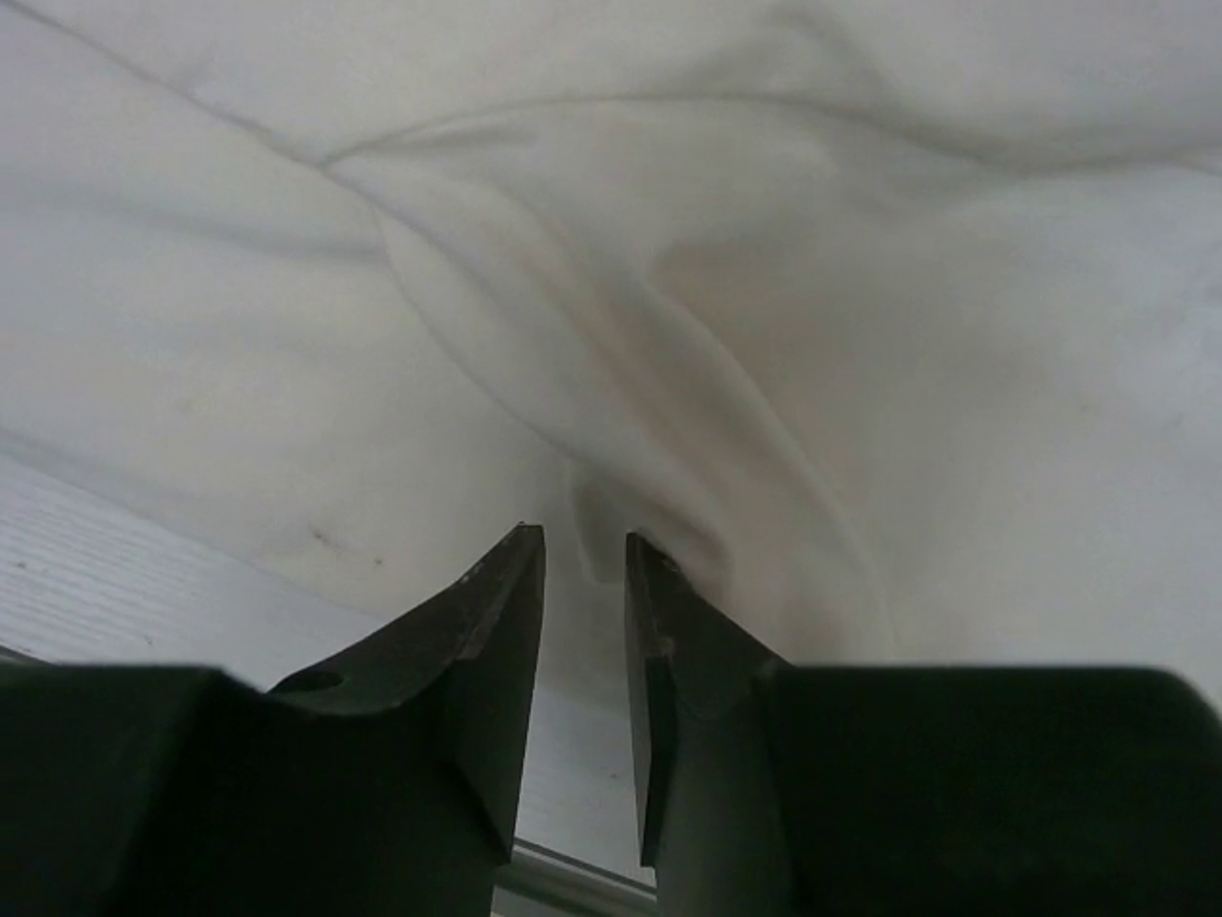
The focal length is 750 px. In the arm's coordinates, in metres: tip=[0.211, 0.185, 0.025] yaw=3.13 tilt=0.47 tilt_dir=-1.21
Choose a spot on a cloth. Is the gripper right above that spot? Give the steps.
Cloth: pixel (829, 295)
Going straight down, the gripper lands at: (591, 526)
Error right in the picture ≈ 0.041 m
Error up in the picture ≈ 0.052 m
Picture right, in the arm's axes = (cos(yaw), sin(yaw)) = (cos(3.13), sin(3.13)) = (-1.000, 0.012)
Picture up, in the arm's axes = (-sin(yaw), cos(yaw)) = (-0.012, -1.000)
Move = error right × picture right + error up × picture up = 0.041 × (-1.000, 0.012) + 0.052 × (-0.012, -1.000) = (-0.042, -0.052) m
Goal = tip + move = (0.211, 0.185) + (-0.042, -0.052) = (0.169, 0.133) m
Length of the move = √((-0.042)² + (-0.052)²) = 0.067 m
Lined up (within 0.02 m)? 0.067 ≥ 0.02, so no
